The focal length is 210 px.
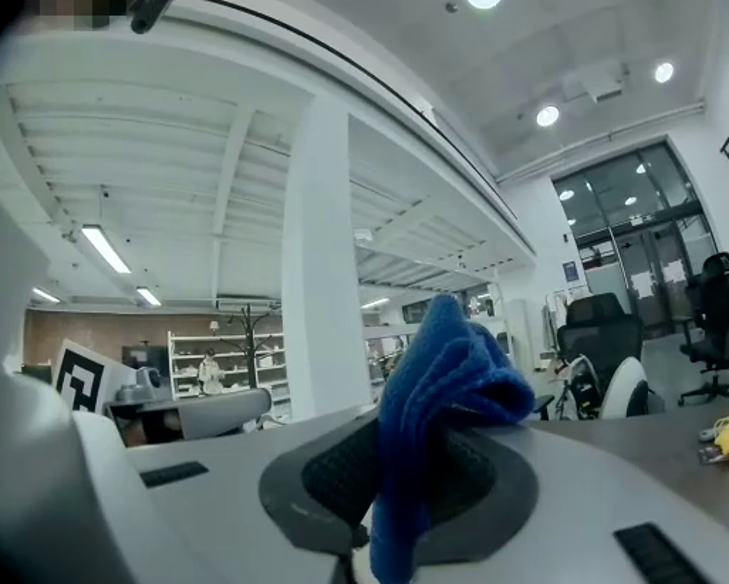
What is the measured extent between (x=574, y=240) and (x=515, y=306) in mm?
2157

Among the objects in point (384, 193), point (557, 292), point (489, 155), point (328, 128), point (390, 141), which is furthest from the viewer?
point (489, 155)

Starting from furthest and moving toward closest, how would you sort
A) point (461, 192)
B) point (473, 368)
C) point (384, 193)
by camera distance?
point (384, 193)
point (461, 192)
point (473, 368)

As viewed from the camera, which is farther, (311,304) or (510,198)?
(510,198)

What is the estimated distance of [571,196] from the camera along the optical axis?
3.50 metres

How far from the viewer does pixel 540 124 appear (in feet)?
9.19

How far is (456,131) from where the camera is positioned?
3.50 m

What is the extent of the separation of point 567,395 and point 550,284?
4615mm

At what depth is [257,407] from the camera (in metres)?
0.16

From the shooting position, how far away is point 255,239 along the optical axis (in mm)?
2799

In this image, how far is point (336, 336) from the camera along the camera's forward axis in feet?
2.33

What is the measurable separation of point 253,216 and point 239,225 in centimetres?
27.2

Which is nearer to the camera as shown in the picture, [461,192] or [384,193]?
[461,192]

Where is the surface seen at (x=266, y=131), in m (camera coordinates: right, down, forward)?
(-0.779, -1.196, 1.380)

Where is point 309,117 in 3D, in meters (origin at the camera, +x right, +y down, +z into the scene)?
(-0.315, -0.888, 0.935)

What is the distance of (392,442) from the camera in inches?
3.03

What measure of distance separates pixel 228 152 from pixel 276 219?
1153 mm

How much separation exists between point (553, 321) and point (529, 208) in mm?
2934

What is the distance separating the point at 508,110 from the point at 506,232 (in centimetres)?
353.4

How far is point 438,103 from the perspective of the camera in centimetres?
293.9

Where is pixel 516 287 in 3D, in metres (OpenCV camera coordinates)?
(3.779, -0.132, 4.517)

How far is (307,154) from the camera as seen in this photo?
84.9cm
